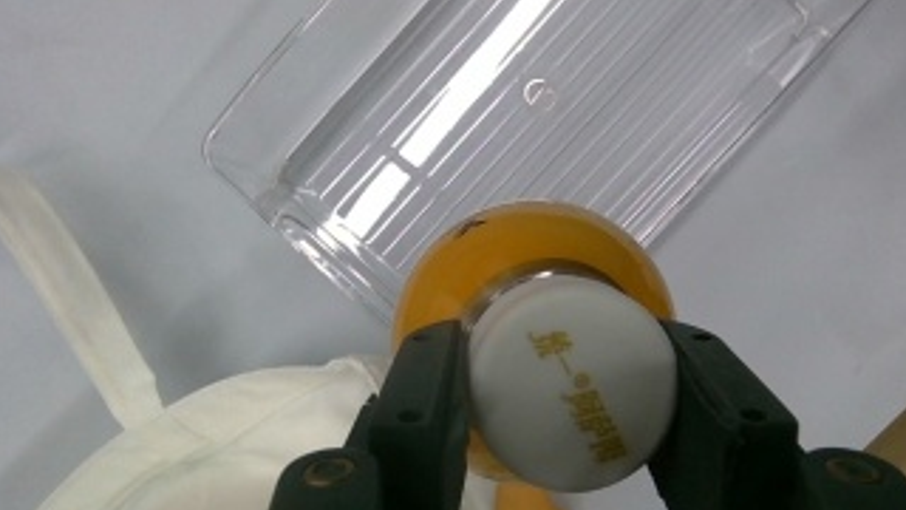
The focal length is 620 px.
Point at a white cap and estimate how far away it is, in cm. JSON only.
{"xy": [570, 352], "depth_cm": 9.0}
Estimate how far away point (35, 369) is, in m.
0.328
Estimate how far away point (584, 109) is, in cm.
31.4
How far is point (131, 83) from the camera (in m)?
0.309
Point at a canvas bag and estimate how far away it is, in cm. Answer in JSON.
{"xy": [165, 494], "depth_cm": 29.9}
